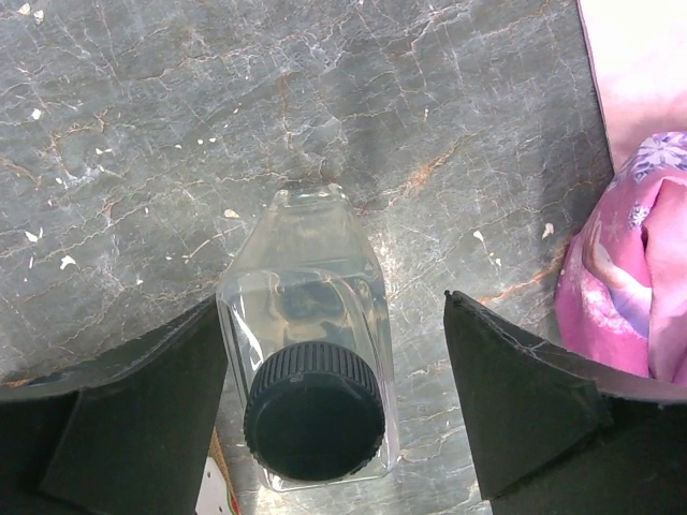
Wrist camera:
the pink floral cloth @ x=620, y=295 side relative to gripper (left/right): right
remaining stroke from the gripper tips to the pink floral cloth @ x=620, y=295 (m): 0.04
